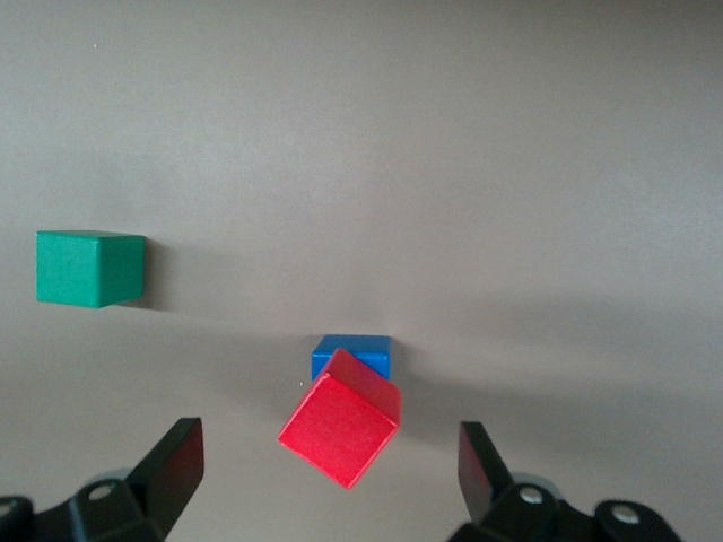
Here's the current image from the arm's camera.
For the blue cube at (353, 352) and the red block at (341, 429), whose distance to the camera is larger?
blue cube
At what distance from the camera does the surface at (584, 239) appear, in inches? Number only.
12
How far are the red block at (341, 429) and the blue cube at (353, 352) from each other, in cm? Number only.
6
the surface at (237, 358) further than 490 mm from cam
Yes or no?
no
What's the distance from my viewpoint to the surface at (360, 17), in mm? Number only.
303
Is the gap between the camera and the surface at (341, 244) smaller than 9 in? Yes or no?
no
